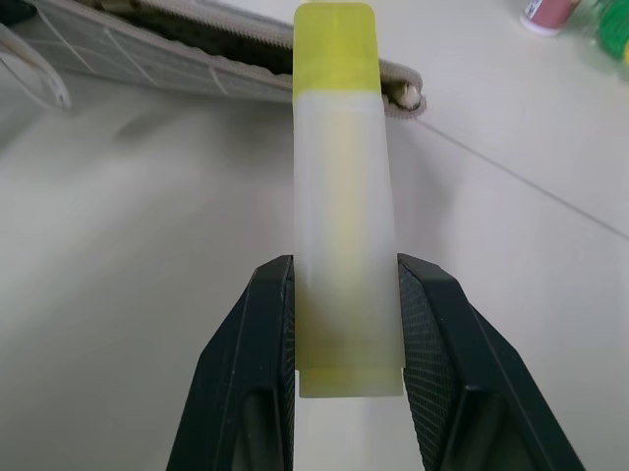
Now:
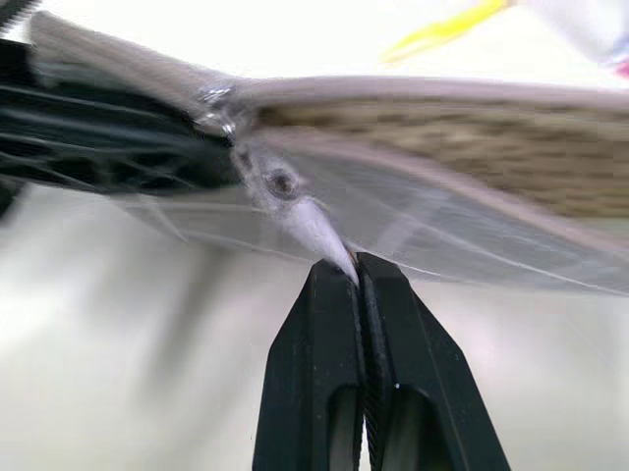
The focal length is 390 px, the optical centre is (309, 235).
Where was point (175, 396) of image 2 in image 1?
[67, 252]
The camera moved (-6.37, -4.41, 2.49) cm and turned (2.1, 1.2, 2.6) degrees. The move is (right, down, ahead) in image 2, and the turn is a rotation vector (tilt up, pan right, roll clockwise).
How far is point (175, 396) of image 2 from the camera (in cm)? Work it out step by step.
Match in image 1: (67, 252)
Lens distortion: small
Corrected for the turn = (67, 252) rotated by (-2.1, -1.2, -2.6) degrees = (56, 278)
Parallax in x = 56 - 175 = -119 px
Pixels from centre = 56 - 309 = -253 px
Depth = (focal length * move right - pixels from centre * move ahead) / parallax = (390 * (-6.37) - (-253) * 2.49) / (-119) = (-2484.3 - (-629.97)) / (-119) = -1854.33 / (-119) = 15.6 cm
